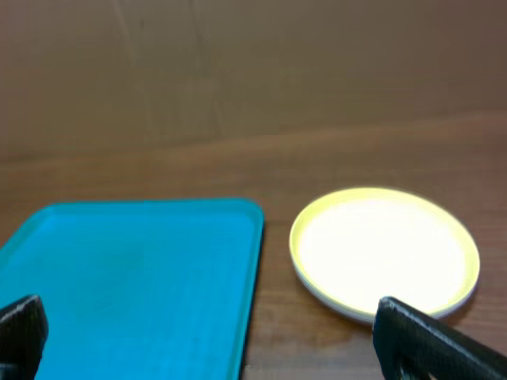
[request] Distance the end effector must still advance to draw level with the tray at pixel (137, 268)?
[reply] About 11.9 inches
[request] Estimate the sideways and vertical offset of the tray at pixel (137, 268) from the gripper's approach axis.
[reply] Left by 3.8 inches and down by 8.6 inches
